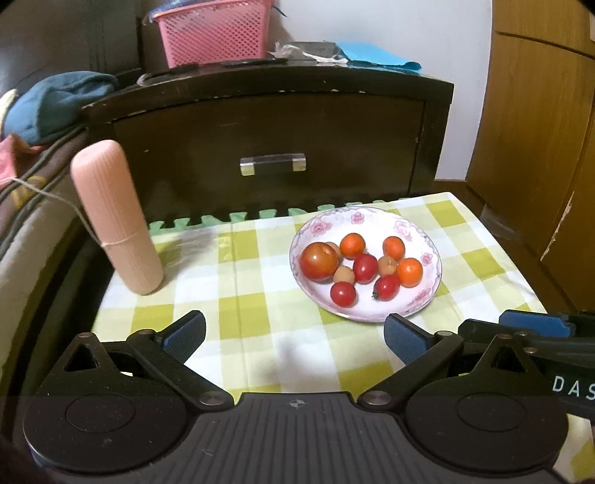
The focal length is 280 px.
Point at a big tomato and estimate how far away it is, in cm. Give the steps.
Location: (318, 260)
Edges: (310, 279), (327, 244)
Apparent span = √((327 − 310)² + (279 − 244)²) = 39 px
Actual span ≈ 4.3 cm
Depth = focal length × actual span / apparent span = 280 × 4.3 / 39 = 30.9 cm
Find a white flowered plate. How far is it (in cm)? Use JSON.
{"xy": [427, 293], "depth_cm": 28.0}
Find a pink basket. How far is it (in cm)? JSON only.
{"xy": [215, 31], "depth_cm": 40.8}
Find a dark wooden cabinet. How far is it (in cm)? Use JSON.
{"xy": [268, 126], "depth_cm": 34.7}
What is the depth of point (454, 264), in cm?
34.4
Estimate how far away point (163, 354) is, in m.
0.080
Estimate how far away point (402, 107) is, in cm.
34.3
